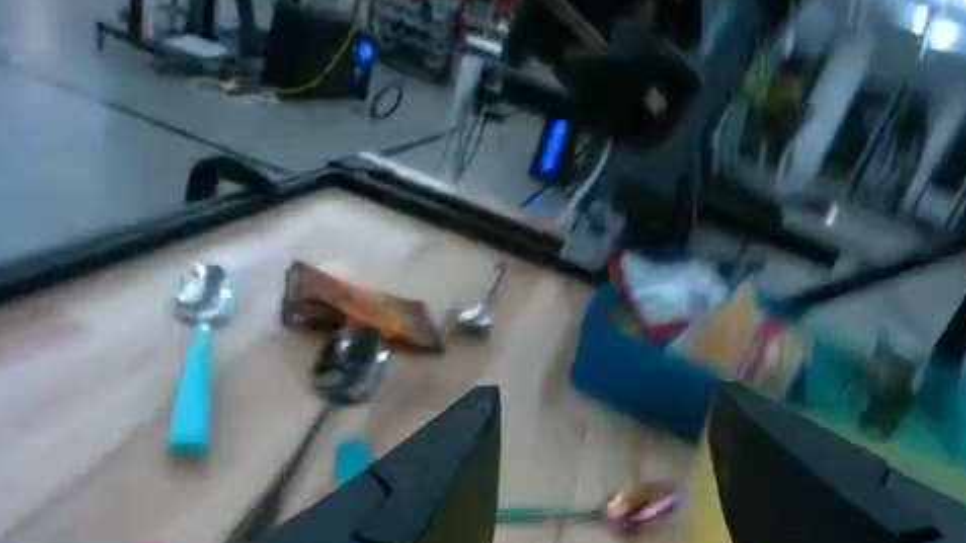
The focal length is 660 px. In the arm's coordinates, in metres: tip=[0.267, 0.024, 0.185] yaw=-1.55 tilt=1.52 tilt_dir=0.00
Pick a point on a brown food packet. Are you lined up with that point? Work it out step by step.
Brown food packet: pixel (363, 304)
Going straight down, the gripper lands: below the image
Offset right in the image ≈ -0.099 m
Offset up in the image ≈ 0.368 m
Image right, in the arm's axes = (cos(yaw), sin(yaw)) = (cos(-1.55), sin(-1.55)) = (0.021, -1.000)
Image up, in the arm's axes = (-sin(yaw), cos(yaw)) = (1.000, 0.021)
Move = offset right * image right + offset up * image up = -0.099 * (0.021, -1.000) + 0.368 * (1.000, 0.021) = (0.366, 0.107) m
New position = tip + move = (0.267, 0.024) + (0.366, 0.107) = (0.633, 0.131) m
Length of the move = sqrt(0.366^2 + 0.107^2) = 0.381 m
Lined up (within 0.02 m)? 0.381 >= 0.02, so no
